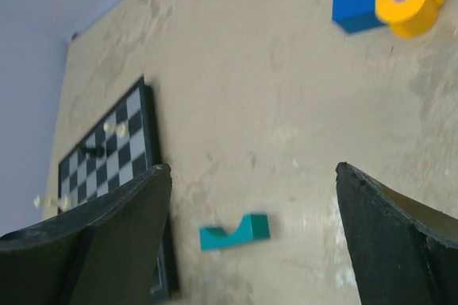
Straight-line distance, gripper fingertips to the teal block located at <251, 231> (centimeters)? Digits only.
18.1
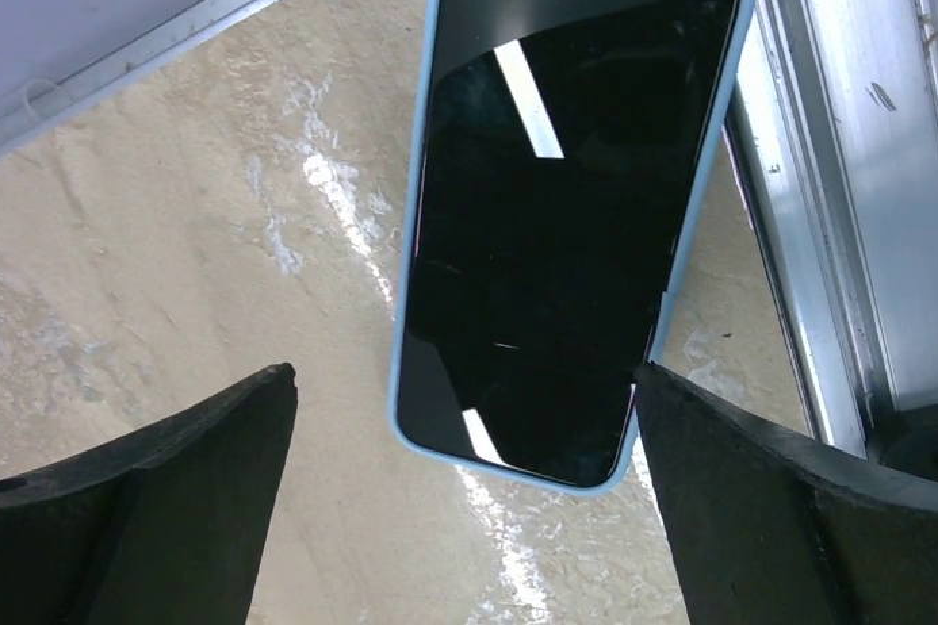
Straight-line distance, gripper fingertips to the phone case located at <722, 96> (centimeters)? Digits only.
9.7
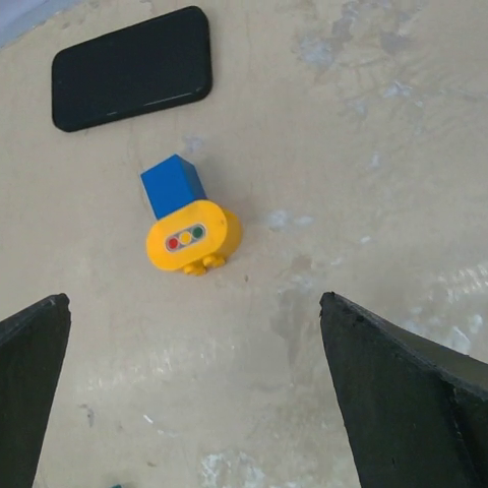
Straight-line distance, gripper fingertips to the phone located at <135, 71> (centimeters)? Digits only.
27.7
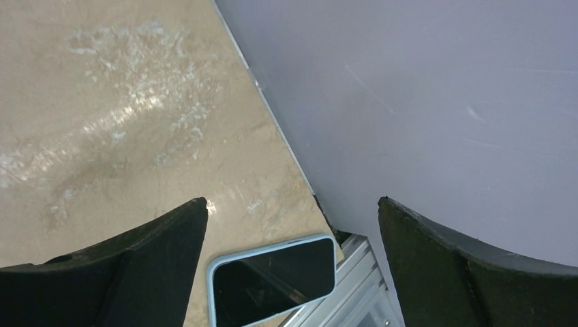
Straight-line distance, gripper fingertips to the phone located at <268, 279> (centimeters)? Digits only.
18.3
